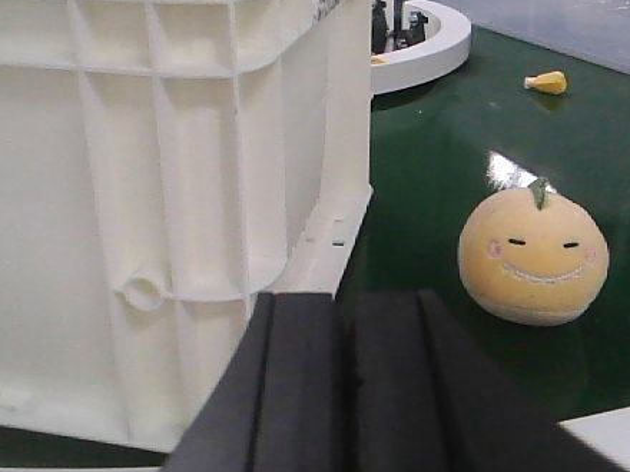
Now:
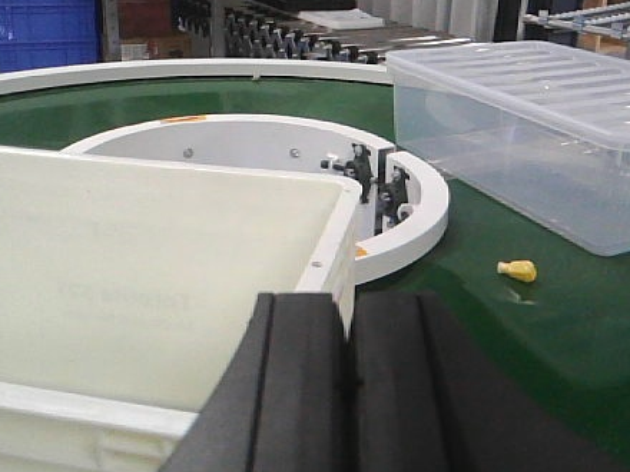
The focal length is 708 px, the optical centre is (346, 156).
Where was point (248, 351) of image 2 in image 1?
on the gripper
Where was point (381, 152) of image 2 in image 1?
[397, 1]
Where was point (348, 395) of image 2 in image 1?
on the gripper
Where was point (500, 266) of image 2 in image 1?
[527, 81]
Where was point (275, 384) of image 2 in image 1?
on the gripper
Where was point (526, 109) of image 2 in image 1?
out of view
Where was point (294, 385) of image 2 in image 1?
on the gripper
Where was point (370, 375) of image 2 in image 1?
on the gripper
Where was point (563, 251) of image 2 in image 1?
[594, 72]
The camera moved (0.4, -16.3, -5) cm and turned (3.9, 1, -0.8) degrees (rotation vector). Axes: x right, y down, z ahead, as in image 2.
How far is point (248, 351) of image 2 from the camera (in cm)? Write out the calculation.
Same point in image 1: it moves with the camera, so can't triangulate
Estimated depth ≈ 10.4 cm
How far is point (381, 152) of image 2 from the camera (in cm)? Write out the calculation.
Same point in image 1: (397, 1)
Lens distortion: small
With the camera's turn undone = (397, 1) rotated by (-3.9, -1, 0.8) degrees = (386, 52)
Shift in y = 52 − 152 = -100 px
Pixels from centre = 52 − 156 = -104 px
Depth = (focal length × move down − pixels from centre × move ahead) / shift = (708 × (-16.3) − (-104) × (-5)) / (-100) = (-11540.4 − 520) / (-100) = -12060.4 / (-100) = 120.6 cm
